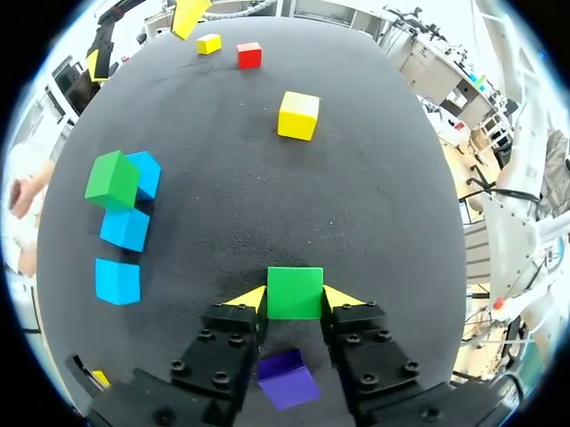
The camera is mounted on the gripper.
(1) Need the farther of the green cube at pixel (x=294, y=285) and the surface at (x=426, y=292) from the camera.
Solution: The surface at (x=426, y=292).
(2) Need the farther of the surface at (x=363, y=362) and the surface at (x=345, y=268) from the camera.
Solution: The surface at (x=345, y=268).
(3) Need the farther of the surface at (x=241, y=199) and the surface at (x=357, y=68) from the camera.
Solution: The surface at (x=357, y=68).
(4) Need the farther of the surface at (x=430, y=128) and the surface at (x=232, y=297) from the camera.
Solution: The surface at (x=430, y=128).
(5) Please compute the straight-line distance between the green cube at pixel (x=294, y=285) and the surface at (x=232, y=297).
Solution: 4.9 cm.
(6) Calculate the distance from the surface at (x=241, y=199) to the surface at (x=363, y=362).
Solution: 12.7 cm.
